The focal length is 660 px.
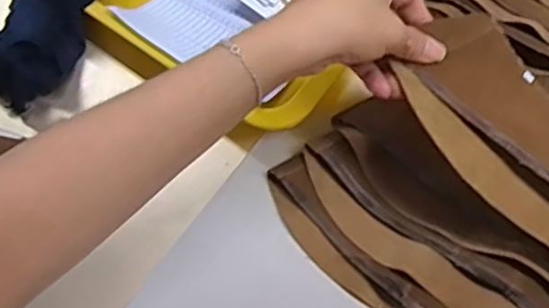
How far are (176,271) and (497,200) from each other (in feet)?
0.752

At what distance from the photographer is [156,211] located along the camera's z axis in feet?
1.642

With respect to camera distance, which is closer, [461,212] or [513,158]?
[513,158]

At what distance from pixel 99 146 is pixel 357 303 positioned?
0.770 ft

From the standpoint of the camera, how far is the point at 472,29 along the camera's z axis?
45.2 centimetres

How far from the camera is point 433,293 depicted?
0.464 metres

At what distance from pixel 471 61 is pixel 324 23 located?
5.26 inches

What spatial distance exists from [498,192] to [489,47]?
0.330ft

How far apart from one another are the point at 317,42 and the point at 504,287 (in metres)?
0.222

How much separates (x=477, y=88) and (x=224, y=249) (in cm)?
21.3

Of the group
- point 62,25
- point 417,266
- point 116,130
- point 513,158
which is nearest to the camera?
point 116,130

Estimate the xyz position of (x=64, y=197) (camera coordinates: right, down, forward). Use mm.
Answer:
(-105, 21, 328)

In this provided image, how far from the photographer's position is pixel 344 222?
1.606 feet

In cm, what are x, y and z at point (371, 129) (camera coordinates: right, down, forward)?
(7.4, -2.0, 51.1)

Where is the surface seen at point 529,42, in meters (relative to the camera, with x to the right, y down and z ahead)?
(0.195, -0.086, 0.508)

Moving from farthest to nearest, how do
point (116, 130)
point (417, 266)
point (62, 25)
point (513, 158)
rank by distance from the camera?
point (62, 25)
point (417, 266)
point (513, 158)
point (116, 130)

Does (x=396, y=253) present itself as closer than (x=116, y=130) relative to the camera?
No

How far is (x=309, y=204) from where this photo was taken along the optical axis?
1.634ft

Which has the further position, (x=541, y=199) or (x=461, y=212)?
(x=461, y=212)

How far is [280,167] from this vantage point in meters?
0.509

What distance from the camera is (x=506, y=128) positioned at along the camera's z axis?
0.427 m

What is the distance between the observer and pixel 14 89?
0.516m

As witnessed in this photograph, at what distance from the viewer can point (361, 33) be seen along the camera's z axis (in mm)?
374
